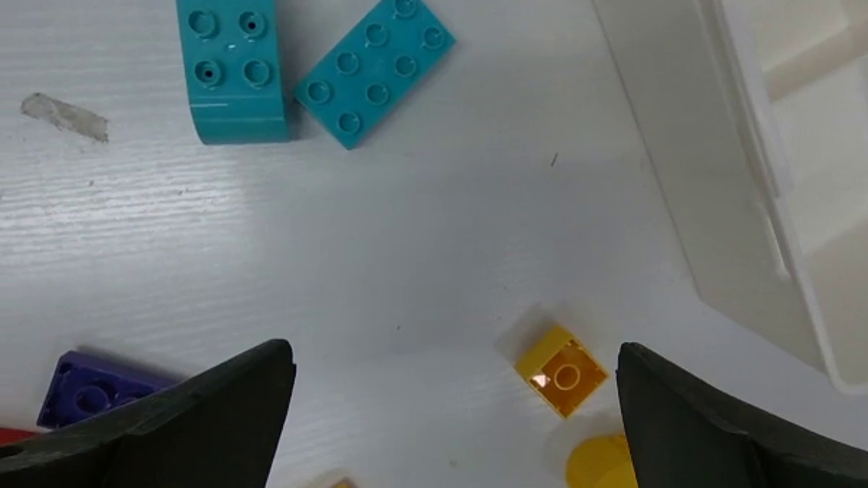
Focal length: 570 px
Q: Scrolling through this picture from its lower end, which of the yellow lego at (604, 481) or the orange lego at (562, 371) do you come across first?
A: the yellow lego
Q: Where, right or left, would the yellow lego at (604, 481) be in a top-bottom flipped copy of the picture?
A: right
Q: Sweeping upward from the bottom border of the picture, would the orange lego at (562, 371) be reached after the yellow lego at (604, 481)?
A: yes
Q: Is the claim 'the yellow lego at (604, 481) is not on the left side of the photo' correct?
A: yes
